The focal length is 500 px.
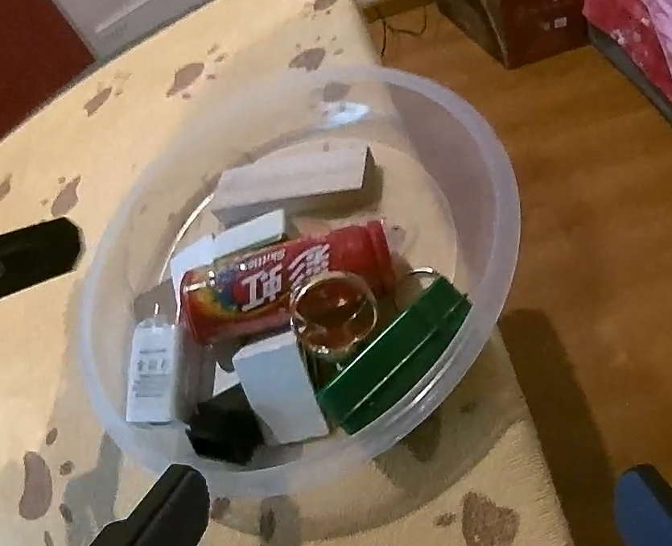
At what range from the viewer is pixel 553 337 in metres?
0.866

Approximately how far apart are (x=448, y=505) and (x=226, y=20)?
460 millimetres

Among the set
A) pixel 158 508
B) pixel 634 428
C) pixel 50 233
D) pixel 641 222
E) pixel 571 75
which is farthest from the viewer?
pixel 571 75

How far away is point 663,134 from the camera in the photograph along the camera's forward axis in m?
1.002

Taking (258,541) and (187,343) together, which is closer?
(258,541)

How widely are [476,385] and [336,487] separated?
2.75 inches

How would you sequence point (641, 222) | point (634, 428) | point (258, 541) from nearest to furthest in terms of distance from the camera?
point (258, 541) < point (634, 428) < point (641, 222)

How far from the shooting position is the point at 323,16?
377 millimetres

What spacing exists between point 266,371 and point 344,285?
0.151ft

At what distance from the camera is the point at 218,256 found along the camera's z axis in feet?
0.751

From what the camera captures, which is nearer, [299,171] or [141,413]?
[141,413]

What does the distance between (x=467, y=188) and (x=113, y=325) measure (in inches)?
7.85

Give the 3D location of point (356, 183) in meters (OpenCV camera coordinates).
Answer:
(0.010, -0.044, 0.243)

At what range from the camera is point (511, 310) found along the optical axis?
928 millimetres

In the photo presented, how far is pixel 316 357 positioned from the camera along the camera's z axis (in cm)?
19.1

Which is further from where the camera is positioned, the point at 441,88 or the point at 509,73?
the point at 509,73

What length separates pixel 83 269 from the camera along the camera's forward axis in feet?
1.051

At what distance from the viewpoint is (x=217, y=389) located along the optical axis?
211 millimetres

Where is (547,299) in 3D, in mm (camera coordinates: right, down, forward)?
(412, 48, 909)

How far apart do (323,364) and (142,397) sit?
0.081 meters

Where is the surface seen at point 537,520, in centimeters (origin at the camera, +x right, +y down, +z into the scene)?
(7.1, 8.9, 15.2)

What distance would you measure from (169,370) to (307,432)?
6.4cm

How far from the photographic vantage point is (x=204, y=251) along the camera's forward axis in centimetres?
25.4
